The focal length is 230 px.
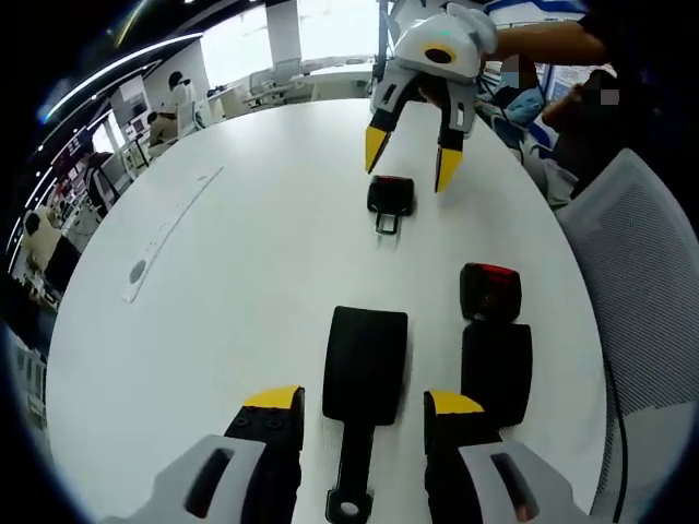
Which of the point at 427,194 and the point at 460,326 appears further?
the point at 427,194

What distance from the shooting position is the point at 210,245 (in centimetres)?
23.2

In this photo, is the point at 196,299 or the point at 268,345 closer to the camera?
the point at 268,345

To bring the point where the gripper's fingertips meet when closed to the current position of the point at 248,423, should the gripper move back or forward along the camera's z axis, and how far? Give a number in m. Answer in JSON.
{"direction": "back", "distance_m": 0.046}

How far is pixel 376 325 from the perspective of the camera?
144 millimetres

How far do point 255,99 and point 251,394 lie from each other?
3743 millimetres

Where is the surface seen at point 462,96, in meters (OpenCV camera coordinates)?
(0.102, -0.182, 0.160)

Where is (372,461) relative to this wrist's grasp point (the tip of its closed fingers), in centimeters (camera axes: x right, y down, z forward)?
(0.5, 6.5, 0.7)

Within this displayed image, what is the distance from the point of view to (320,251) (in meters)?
0.217

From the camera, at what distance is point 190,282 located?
205mm

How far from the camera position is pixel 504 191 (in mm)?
270

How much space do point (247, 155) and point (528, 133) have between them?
5.267 feet

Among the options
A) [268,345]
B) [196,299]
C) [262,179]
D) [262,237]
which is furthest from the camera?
[262,179]

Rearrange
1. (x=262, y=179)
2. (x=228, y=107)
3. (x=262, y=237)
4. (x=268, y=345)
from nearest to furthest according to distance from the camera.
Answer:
1. (x=268, y=345)
2. (x=262, y=237)
3. (x=262, y=179)
4. (x=228, y=107)

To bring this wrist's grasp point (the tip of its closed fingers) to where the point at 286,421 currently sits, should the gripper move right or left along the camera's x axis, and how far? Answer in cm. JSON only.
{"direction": "left", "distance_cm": 3.2}

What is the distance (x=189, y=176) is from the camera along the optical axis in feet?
1.132

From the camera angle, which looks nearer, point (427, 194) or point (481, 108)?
point (427, 194)

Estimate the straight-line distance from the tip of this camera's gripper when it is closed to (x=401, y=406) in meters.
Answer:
0.049

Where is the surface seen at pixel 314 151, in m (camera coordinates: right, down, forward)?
(-0.076, -0.212, 0.335)

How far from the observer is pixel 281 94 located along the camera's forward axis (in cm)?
224.7

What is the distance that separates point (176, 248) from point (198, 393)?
0.196 metres

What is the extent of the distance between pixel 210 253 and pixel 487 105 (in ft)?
6.079

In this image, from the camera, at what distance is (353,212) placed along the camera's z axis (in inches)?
9.67

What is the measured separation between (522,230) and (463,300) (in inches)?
6.11

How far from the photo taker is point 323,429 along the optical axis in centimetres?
13.6

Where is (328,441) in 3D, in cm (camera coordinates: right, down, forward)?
(-2.2, 11.2, 13.1)

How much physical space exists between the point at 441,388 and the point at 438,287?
8.5cm
